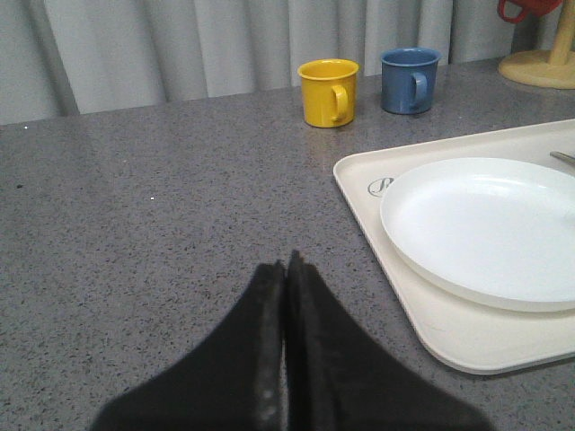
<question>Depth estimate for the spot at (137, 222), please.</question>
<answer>419 millimeters.</answer>
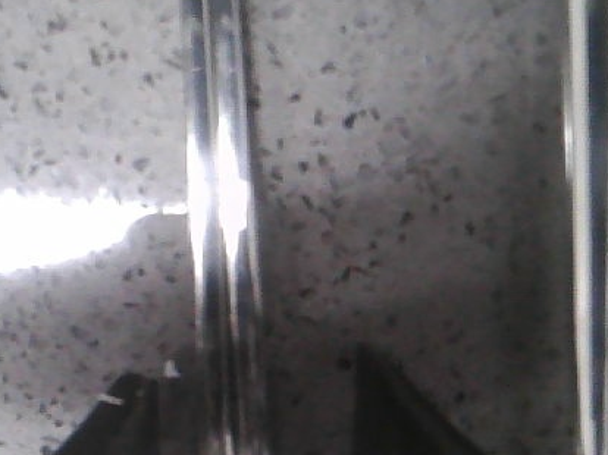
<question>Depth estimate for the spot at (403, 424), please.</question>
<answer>94 millimeters.</answer>
